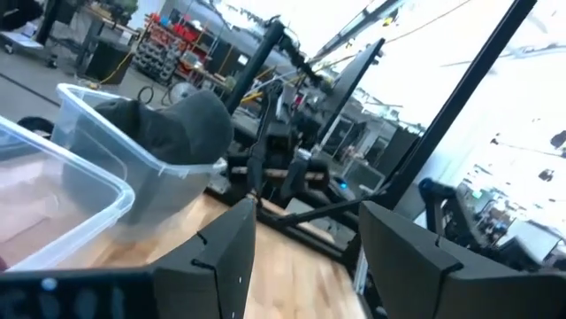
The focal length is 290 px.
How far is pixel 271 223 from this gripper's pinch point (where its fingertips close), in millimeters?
858

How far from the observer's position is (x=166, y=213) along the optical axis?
1.814 feet

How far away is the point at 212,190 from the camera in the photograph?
881 millimetres

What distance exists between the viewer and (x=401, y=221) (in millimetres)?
86

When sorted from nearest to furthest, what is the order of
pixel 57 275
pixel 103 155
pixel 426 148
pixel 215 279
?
pixel 57 275 < pixel 215 279 < pixel 103 155 < pixel 426 148

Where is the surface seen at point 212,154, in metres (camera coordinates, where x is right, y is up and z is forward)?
(-0.147, 0.016, 0.577)

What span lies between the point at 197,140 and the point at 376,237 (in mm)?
505

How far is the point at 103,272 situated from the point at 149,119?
21.35 inches

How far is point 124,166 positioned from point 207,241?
0.44 m

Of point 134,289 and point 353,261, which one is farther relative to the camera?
point 353,261

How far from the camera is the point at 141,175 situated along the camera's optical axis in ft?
1.44

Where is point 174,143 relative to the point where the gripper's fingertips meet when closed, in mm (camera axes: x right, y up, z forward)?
(-214, 53, 417)

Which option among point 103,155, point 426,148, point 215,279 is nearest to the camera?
point 215,279

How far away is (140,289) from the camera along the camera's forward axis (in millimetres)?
35

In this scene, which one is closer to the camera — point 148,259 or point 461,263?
point 461,263

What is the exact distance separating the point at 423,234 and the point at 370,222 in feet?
0.07

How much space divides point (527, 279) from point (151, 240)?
2.040 ft

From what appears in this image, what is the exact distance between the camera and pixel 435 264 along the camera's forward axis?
0.06 metres

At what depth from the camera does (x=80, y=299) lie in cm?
3.5

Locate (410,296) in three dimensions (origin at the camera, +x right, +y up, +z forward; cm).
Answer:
(3.2, -3.4, 7.3)

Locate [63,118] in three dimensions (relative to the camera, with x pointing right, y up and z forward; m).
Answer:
(-0.364, 0.072, 0.463)

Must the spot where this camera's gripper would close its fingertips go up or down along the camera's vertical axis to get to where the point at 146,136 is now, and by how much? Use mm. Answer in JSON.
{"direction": "up", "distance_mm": 65}

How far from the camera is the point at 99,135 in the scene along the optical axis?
17.58 inches

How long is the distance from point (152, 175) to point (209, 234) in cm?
41.2

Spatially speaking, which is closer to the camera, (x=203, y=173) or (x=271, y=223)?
(x=203, y=173)

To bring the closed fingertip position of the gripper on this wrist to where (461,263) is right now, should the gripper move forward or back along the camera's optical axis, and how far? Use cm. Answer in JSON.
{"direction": "back", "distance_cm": 4.7}

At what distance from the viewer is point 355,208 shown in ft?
3.08
